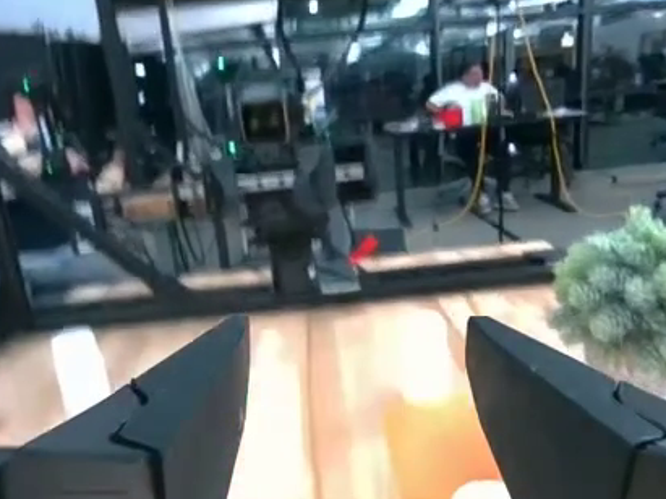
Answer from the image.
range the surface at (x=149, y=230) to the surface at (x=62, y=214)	92 cm
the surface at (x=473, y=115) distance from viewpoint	389 cm
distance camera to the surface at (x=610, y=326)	38 cm
